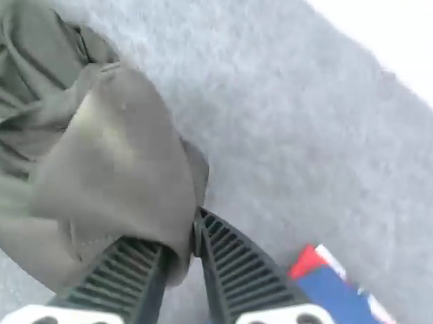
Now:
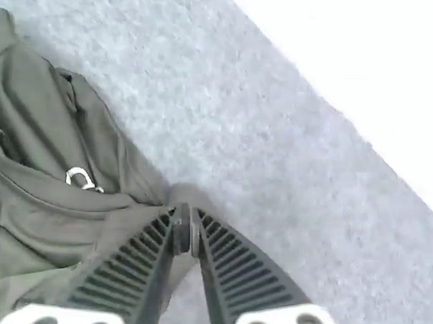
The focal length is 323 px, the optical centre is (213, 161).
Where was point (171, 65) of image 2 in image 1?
[176, 9]
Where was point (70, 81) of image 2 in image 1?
[79, 33]
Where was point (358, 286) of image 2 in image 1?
[387, 214]
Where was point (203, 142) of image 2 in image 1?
[217, 84]
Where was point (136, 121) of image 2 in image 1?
[148, 69]
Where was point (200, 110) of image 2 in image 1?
[210, 52]
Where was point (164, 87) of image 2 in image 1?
[172, 32]
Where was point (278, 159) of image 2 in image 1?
[294, 95]
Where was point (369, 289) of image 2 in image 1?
[399, 216]
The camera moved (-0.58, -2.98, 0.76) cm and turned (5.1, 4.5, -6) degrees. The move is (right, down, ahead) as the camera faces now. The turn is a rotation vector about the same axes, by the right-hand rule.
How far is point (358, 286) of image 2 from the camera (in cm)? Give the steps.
Match in image 1: (387, 214)
Lens distortion: small
Corrected for the turn = (387, 214) rotated by (-5.1, -4.5, 6) degrees = (351, 258)
Disparity in y = 258 - 286 = -28 px
Pixels from centre = 258 - 161 = 97 px
Depth = (focal length * move down - pixels from centre * move ahead) / disparity = (323 * (-2.98) - 97 * 0.76) / (-28) = (-962.54 - 73.72) / (-28) = -1036.26 / (-28) = 37.0 cm
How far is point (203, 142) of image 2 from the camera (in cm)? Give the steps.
Match in image 1: (217, 84)
Lens distortion: small
Corrected for the turn = (217, 84) rotated by (-5.1, -4.5, 6) degrees = (198, 113)
Disparity in y = 113 - 142 = -29 px
Pixels from centre = 113 - 161 = -48 px
Depth = (focal length * move down - pixels from centre * move ahead) / disparity = (323 * (-2.98) - (-48) * 0.76) / (-29) = (-962.54 - (-36.48)) / (-29) = -926.06 / (-29) = 31.9 cm
